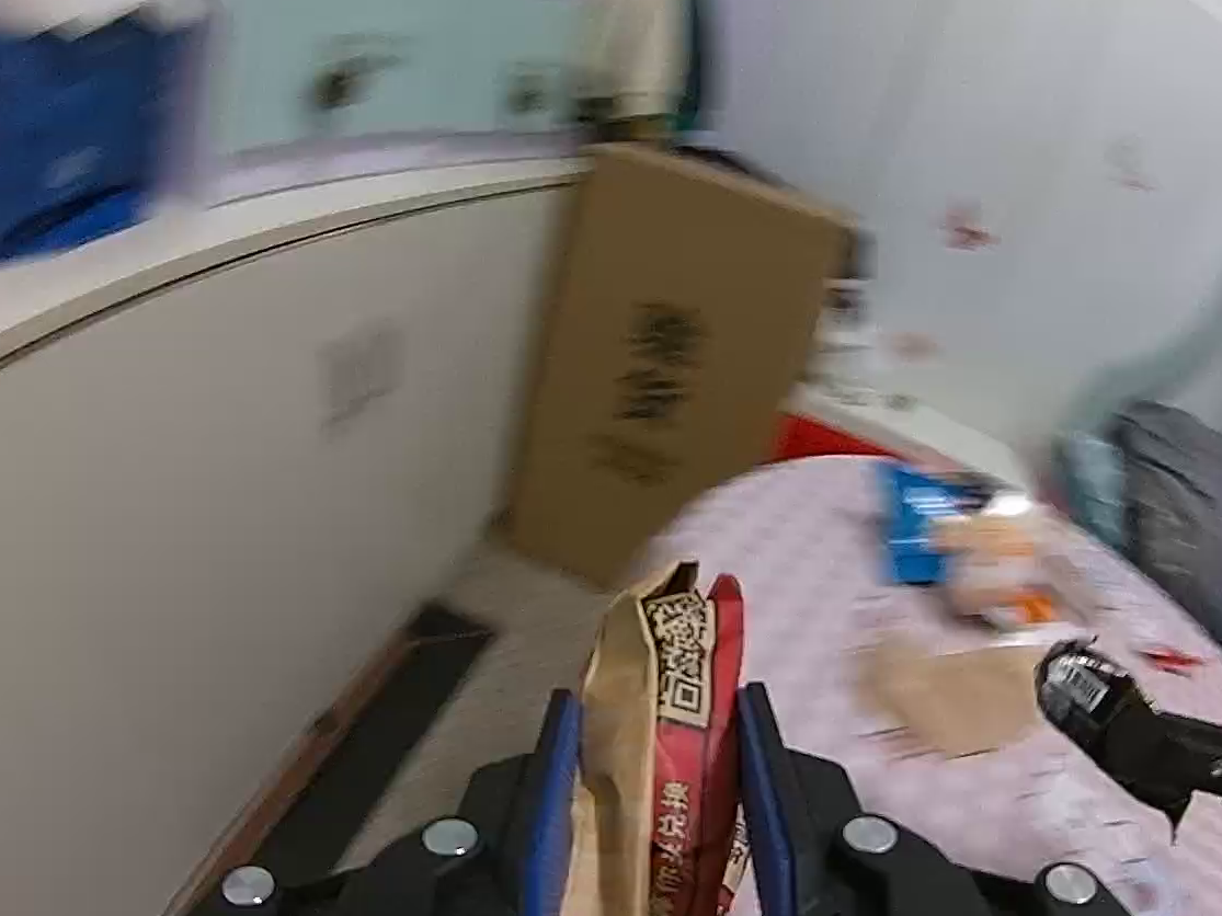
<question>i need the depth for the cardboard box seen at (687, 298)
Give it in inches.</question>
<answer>About 40.7 inches.</answer>
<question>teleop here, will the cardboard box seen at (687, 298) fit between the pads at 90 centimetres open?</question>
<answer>Yep.</answer>
